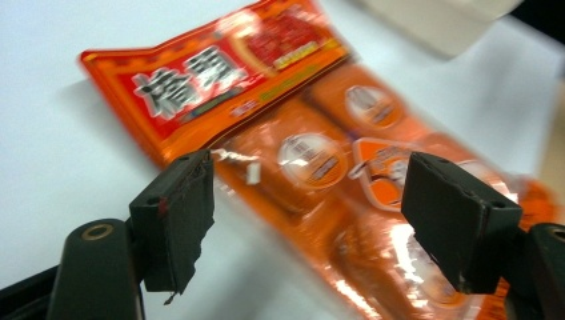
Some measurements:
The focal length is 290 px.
[request] I'm trying to tell which is farther from the camera, pixel (136,32) or pixel (152,90).
A) pixel (136,32)
B) pixel (152,90)
[reply] A) pixel (136,32)
[request] Can you tell me whether pixel (376,228) or pixel (539,47) is closer to the camera?
A) pixel (376,228)
B) pixel (539,47)
[reply] A) pixel (376,228)
[request] Give me the difference in range between pixel (208,86) and pixel (57,176), the first being farther.
A) 15 cm
B) 4 cm
C) 29 cm
D) 8 cm
[reply] B) 4 cm
[request] Give me the direct distance from pixel (376,228) to pixel (539,47).
A) 26 cm
B) 17 cm
C) 40 cm
D) 12 cm
[reply] C) 40 cm
[request] what is distance of pixel (397,78) to the camera
A) 25 cm
B) 45 cm
[reply] A) 25 cm
